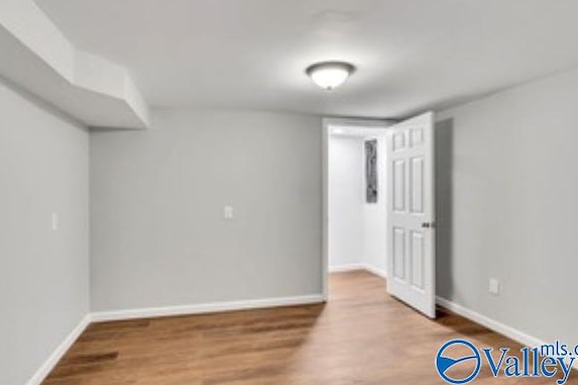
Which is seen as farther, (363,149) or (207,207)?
(363,149)

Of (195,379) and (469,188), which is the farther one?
(469,188)

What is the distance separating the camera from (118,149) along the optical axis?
11.5 ft

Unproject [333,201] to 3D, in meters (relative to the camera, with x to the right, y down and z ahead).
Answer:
(0.72, 0.14, 5.70)

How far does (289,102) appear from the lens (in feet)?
11.3

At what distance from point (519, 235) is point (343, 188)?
3016 mm

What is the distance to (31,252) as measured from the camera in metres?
2.27

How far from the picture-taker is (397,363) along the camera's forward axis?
2607mm

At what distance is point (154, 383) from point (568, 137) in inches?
133

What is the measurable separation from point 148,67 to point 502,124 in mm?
2943

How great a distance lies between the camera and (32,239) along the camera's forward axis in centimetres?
229

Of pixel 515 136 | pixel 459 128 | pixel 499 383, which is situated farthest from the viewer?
pixel 459 128

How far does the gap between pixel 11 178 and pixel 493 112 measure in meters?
3.72

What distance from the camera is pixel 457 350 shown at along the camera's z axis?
9.25 ft

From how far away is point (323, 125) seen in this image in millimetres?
4029

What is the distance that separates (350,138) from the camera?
5794 mm

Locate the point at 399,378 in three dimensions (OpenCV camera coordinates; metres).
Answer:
(0.75, 1.27, 2.40)

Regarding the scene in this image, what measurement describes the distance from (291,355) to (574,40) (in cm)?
281

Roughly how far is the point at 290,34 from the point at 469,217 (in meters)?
2.62

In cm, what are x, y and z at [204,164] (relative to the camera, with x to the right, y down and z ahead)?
(-91, -30, 372)

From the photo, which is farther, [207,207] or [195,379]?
[207,207]

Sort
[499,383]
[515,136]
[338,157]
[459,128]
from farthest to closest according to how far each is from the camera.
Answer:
[338,157] > [459,128] > [515,136] > [499,383]

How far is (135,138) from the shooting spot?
3.55 metres
